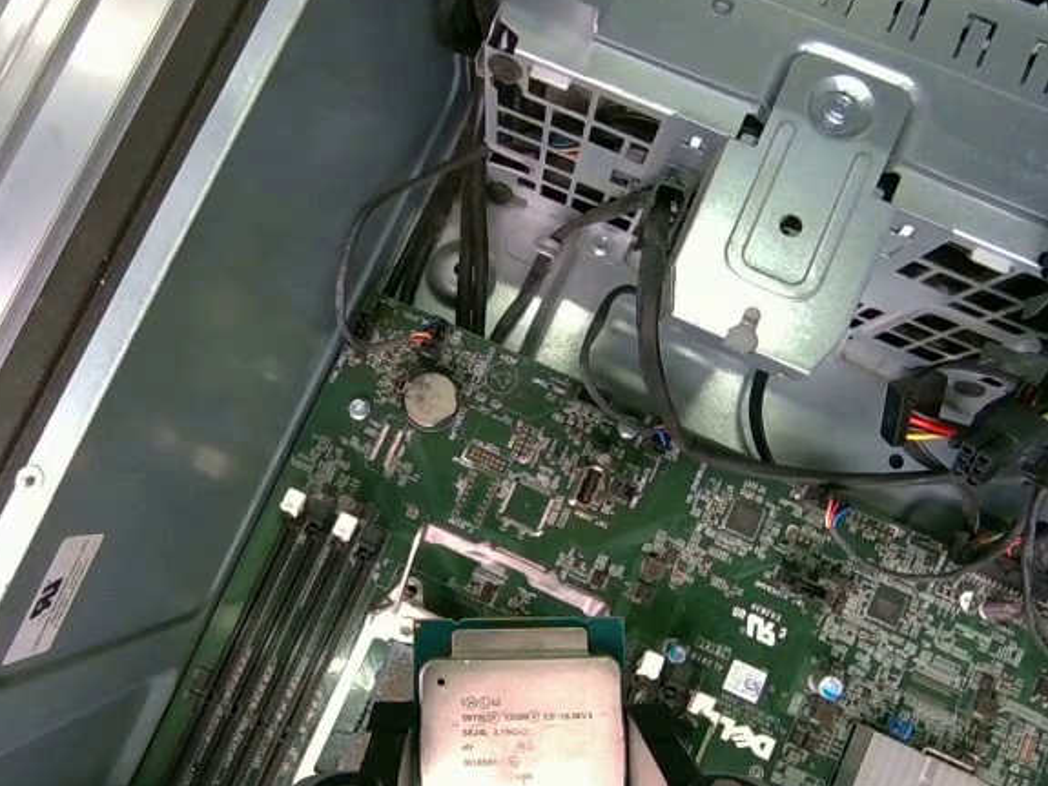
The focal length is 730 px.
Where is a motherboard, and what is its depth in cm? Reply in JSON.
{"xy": [449, 456], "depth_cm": 27.0}
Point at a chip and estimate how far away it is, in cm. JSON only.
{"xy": [890, 602], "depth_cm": 25.7}
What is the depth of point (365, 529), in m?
0.26
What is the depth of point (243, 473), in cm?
24.1
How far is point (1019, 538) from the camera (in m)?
0.25
